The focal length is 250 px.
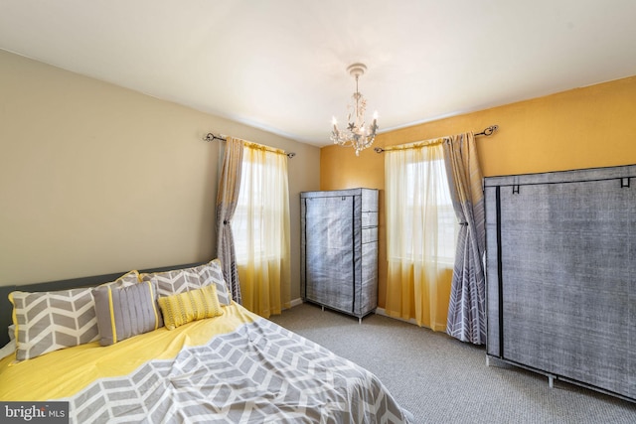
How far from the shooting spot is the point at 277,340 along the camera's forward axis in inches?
70.0

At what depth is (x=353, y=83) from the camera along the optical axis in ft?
7.36

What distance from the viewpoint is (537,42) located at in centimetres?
169

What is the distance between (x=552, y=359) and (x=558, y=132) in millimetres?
2035

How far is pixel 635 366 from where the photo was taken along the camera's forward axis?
176 cm

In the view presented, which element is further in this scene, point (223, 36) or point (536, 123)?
point (536, 123)

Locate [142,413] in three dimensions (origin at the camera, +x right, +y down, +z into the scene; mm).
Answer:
(-795, 915, 1139)

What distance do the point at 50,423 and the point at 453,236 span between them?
11.1 ft

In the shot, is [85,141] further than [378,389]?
Yes

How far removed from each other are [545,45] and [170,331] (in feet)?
11.2

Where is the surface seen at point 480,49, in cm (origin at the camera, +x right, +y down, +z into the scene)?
(115, -115, 178)

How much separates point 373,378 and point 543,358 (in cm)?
171

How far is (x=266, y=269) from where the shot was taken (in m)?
3.37

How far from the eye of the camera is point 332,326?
126 inches

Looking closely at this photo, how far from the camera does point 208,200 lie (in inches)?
115

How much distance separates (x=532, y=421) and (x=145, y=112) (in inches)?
159

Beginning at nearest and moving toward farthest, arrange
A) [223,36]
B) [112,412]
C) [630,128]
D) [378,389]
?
1. [112,412]
2. [378,389]
3. [223,36]
4. [630,128]

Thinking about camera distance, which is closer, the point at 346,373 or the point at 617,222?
the point at 346,373

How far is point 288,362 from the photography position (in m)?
1.50

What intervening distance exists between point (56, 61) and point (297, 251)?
126 inches

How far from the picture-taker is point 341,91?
2383 millimetres

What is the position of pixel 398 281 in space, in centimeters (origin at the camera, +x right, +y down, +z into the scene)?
(109, 94, 339)

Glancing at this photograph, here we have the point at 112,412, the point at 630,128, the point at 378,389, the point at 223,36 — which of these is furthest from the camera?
the point at 630,128
